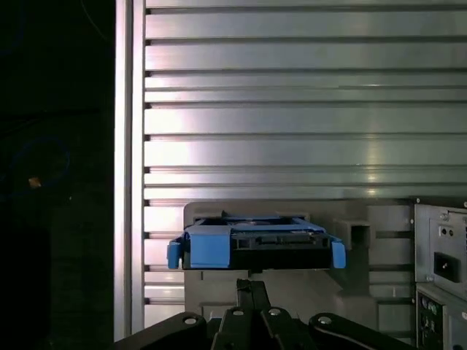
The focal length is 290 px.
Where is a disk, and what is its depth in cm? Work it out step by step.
Location: (252, 244)
Edge pixels: (172, 240), (344, 244)
Size in the image = √((344 - 172)² + (244 - 240)²) = 172 px
Actual size ≈ 11.4 cm
Depth = focal length × actual size / size in the image = 290 × 11.4 / 172 = 19.2 cm
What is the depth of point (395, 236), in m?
0.35
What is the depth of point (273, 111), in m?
0.35
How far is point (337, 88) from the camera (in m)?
0.35
